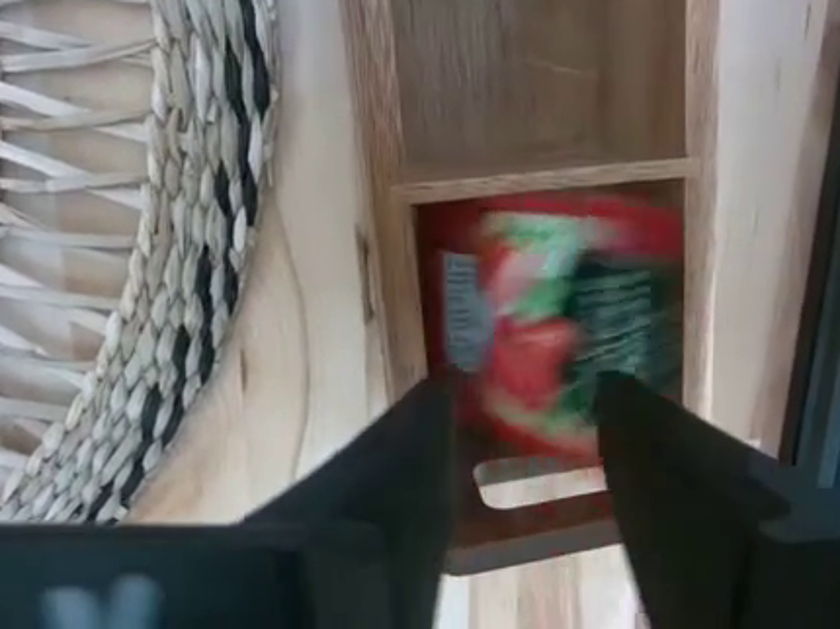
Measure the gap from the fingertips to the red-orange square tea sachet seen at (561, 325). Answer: 0.5 in
